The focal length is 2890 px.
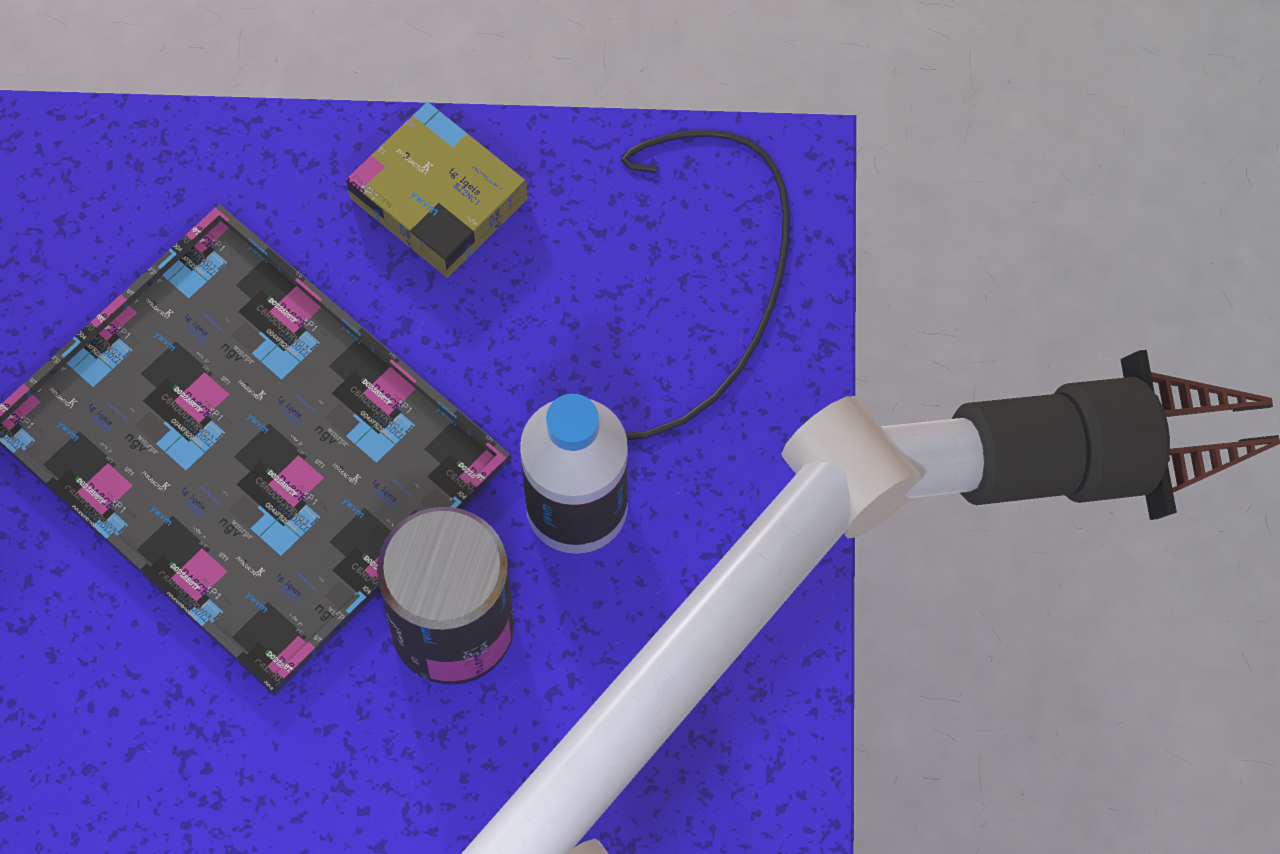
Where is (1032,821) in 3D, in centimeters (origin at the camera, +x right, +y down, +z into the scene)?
(35.1, 35.3, 258.7)

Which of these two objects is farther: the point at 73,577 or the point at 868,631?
the point at 868,631

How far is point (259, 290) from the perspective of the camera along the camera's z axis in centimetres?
182.2

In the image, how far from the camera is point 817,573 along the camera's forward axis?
5.751 ft

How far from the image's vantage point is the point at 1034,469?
158.7cm

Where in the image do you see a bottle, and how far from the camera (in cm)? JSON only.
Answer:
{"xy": [575, 474], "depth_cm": 166.1}

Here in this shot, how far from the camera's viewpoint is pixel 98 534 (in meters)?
1.760

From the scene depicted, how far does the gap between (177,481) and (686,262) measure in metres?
0.347

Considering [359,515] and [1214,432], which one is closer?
[359,515]

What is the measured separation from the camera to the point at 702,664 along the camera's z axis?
1.487 meters

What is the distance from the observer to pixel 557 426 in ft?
5.382

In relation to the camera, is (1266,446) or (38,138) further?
(38,138)

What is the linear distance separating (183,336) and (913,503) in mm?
1054

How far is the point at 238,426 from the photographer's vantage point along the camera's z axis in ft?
5.860

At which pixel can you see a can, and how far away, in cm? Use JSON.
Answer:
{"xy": [446, 595], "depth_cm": 163.0}

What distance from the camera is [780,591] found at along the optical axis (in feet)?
4.991

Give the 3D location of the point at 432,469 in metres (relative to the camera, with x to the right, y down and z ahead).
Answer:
(-0.127, 0.026, 1.775)

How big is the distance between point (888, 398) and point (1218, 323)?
32.9cm

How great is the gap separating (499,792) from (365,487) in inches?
8.26
